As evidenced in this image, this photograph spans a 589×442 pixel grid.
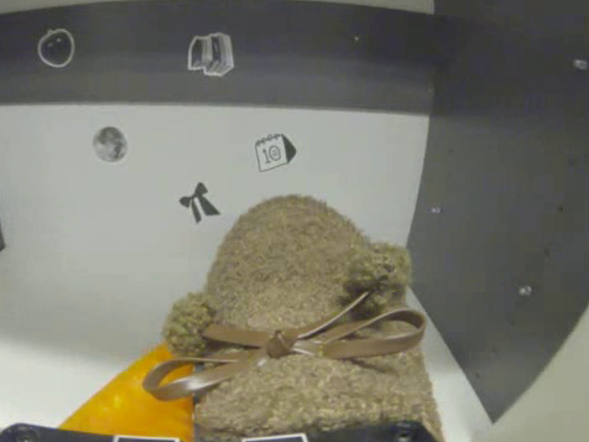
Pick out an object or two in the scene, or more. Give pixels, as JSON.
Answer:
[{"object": "fuzzy brown shoe", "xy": [301, 301]}]

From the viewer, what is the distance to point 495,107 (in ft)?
0.873

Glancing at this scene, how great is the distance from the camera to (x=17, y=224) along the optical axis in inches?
15.26

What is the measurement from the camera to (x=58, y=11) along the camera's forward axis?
0.965 feet

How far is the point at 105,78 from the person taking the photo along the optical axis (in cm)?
33.4

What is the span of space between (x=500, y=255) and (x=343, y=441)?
0.237 meters

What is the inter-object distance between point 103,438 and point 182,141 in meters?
0.345

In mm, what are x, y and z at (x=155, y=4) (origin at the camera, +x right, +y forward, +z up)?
(-126, 310, 237)

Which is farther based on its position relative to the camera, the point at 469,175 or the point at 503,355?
the point at 469,175

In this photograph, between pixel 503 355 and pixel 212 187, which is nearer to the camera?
pixel 503 355

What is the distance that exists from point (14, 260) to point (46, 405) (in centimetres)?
24.2

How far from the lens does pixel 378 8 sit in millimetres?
337

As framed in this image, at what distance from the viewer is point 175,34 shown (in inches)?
12.86

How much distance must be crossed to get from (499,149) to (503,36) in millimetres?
96

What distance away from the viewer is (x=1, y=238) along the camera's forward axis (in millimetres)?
388

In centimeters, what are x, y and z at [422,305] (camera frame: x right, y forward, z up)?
(13.7, 39.4, -10.2)

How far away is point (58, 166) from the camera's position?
1.198ft

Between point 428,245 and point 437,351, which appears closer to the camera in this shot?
point 437,351
